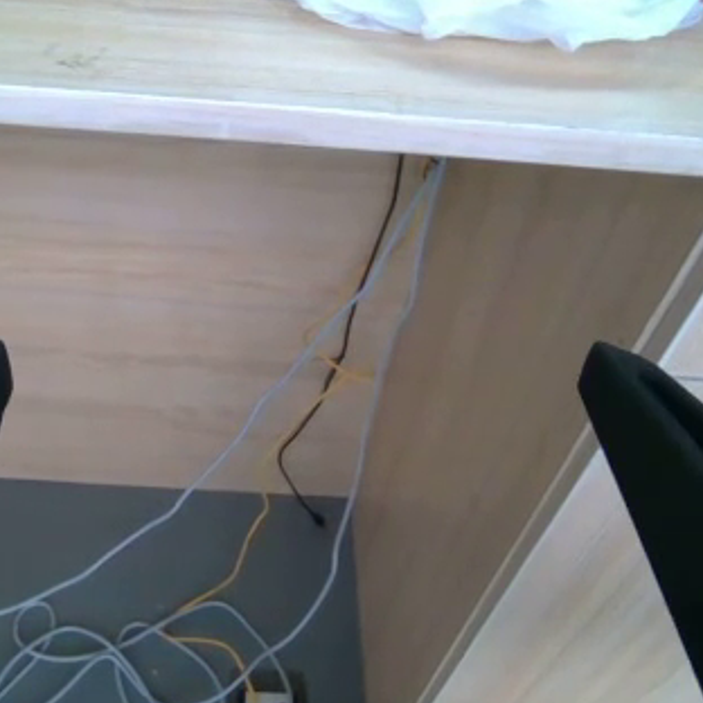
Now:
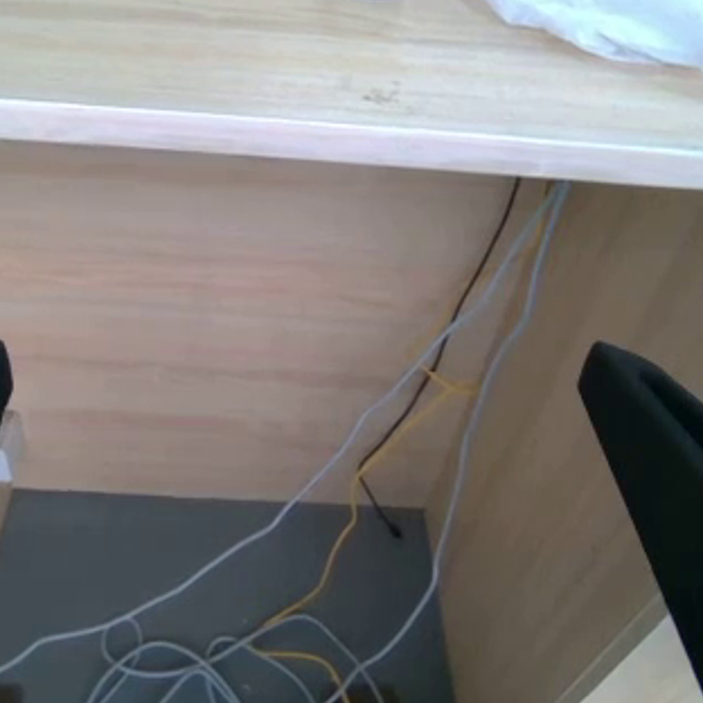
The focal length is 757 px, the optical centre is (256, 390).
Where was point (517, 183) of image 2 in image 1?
[400, 161]
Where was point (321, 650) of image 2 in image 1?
[230, 636]
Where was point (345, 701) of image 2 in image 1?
[249, 687]
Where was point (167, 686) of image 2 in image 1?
[75, 670]
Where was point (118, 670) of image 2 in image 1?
[27, 654]
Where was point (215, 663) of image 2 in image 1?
[124, 648]
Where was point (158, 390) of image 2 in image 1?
[71, 376]
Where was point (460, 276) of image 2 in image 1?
[357, 261]
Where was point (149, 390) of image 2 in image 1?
[62, 376]
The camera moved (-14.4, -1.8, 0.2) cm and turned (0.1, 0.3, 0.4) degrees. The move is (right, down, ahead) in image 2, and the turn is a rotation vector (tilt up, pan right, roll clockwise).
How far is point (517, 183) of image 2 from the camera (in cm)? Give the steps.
Same point in image 1: (400, 161)
Lens distortion: small
With the camera's turn undone = (400, 161) rotated by (-0.1, -0.3, -0.4) degrees = (394, 162)
Shift in x = 394 - 517 = -123 px
Pixels from centre = 394 - 256 = 138 px
Depth = (focal length · move right - pixels from centre · move ahead) / shift = (757 · (-14.4) - 138 · 0.2) / (-123) = (-10900.8 - 27.6) / (-123) = -10928.4 / (-123) = 88.8 cm
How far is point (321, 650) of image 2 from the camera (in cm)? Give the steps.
Same point in image 1: (230, 636)
Lens distortion: small
With the camera's turn undone = (230, 636) rotated by (-0.1, -0.3, -0.4) degrees = (228, 638)
Shift in x = 228 - 321 = -93 px
Pixels from centre = 228 - 256 = -28 px
Depth = (focal length · move right - pixels from centre · move ahead) / shift = (757 · (-14.4) - (-28) · 0.2) / (-93) = (-10900.8 - (-5.6)) / (-93) = -10895.2 / (-93) = 117.2 cm
